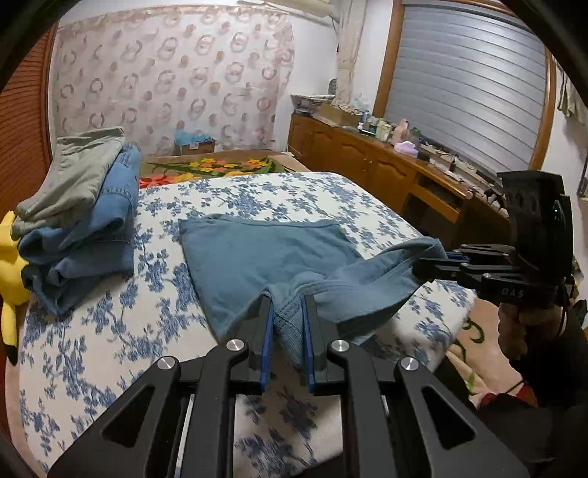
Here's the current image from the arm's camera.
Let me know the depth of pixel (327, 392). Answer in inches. 2.5 inches
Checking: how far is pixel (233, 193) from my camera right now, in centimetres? 40.1 centimetres
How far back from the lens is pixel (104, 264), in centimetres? 18.8 centimetres
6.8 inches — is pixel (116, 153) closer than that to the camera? No
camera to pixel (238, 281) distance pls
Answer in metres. 0.230 metres
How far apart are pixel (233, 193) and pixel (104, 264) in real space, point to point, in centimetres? 26.3 centimetres
